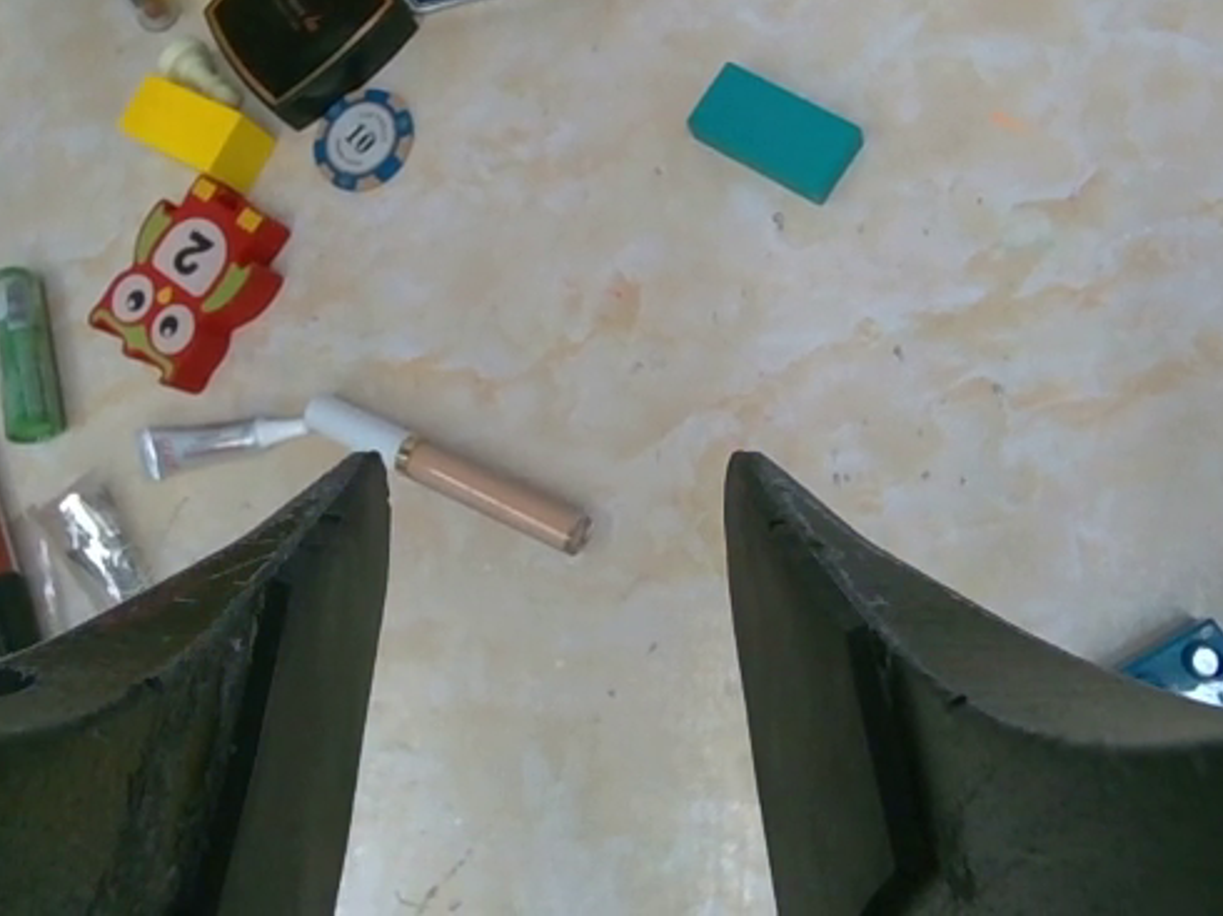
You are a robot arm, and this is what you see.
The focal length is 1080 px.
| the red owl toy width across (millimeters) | 68 |
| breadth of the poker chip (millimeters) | 37 |
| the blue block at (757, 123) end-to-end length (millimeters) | 51 |
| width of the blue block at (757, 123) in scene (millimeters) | 26 |
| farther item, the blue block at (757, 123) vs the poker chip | poker chip |
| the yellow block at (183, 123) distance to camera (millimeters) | 395 |
